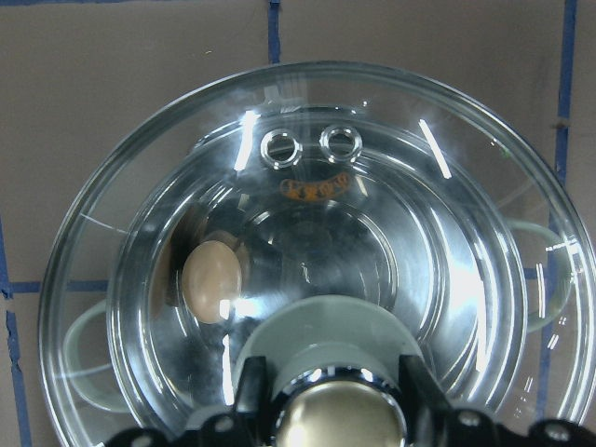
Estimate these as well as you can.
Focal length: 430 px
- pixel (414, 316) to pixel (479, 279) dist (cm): 5
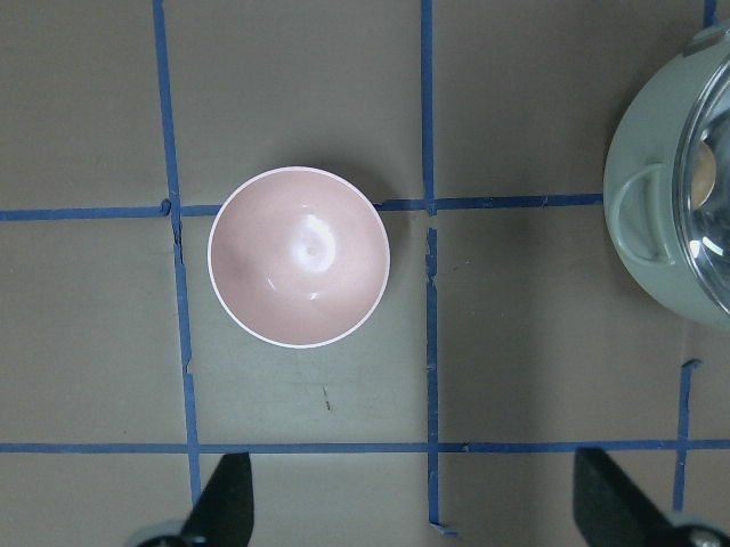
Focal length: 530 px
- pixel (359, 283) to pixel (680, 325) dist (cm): 30
